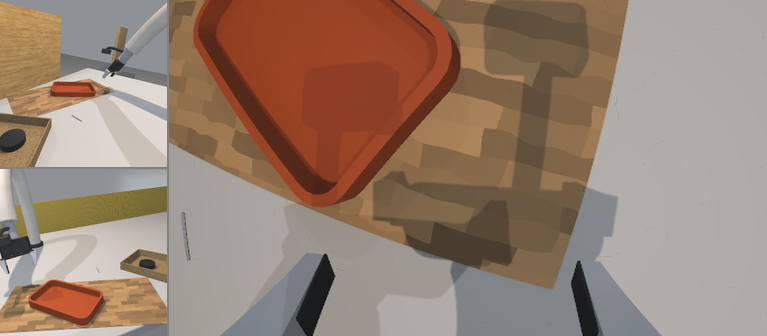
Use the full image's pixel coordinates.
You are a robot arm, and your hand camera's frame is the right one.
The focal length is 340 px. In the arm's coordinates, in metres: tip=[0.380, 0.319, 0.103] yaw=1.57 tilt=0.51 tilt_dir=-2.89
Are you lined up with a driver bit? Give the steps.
Driver bit: pixel (185, 236)
Where the gripper would land: (481, 224)
Error right in the image ~ -0.284 m
Error up in the image ~ -0.040 m
Image right, in the arm's axes = (cos(yaw), sin(yaw)) = (cos(1.57), sin(1.57)) = (0.001, 1.000)
Image up, in the arm's axes = (-sin(yaw), cos(yaw)) = (-1.000, 0.001)
Move = error right * image right + error up * image up = -0.284 * (0.001, 1.000) + (-0.040) * (-1.000, 0.001) = (0.040, -0.284) m
Goal = tip + move = (0.380, 0.319) + (0.040, -0.284) = (0.420, 0.035) m
Length of the move = sqrt(0.040**2 + (-0.284)**2) = 0.287 m
Lined up (within 0.02 m)? 0.287 >= 0.02, so no
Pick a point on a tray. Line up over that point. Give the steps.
Tray: pixel (321, 57)
Where the gripper would land: (481, 224)
Error right in the image ~ -0.109 m
Error up in the image ~ 0.104 m
Image right, in the arm's axes = (cos(yaw), sin(yaw)) = (cos(1.57), sin(1.57)) = (0.001, 1.000)
Image up, in the arm's axes = (-sin(yaw), cos(yaw)) = (-1.000, 0.001)
Move = error right * image right + error up * image up = -0.109 * (0.001, 1.000) + 0.104 * (-1.000, 0.001) = (-0.104, -0.109) m
Goal = tip + move = (0.380, 0.319) + (-0.104, -0.109) = (0.276, 0.210) m
Length of the move = sqrt((-0.104)**2 + (-0.109)**2) = 0.151 m
Already lined up (within 0.02 m)? 0.151 >= 0.02, so no
